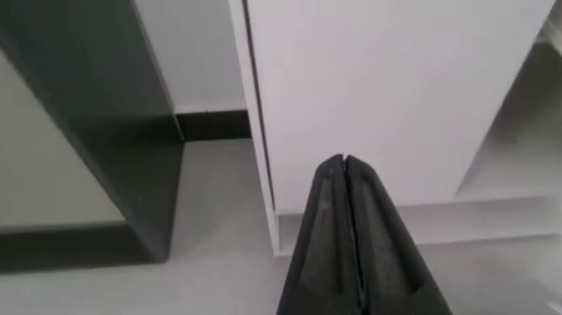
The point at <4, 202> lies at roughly 550 mm from the camera.
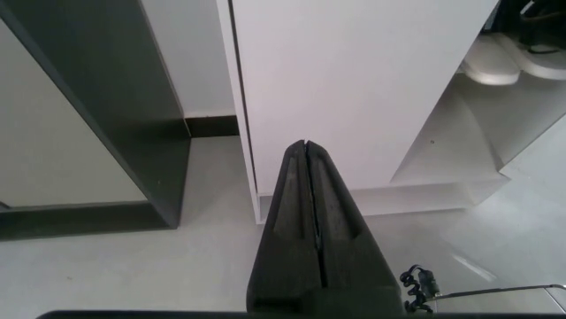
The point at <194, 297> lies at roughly 615 mm from the camera.
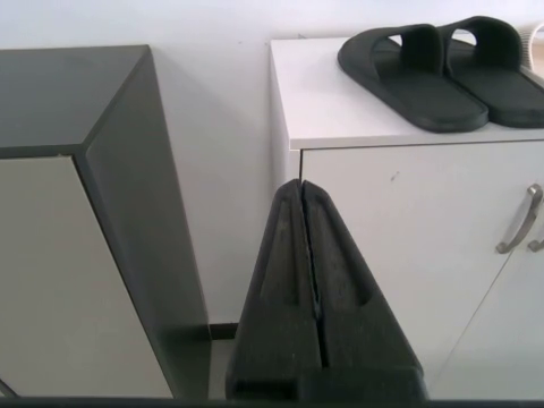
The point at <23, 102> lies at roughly 413 mm from the camera.
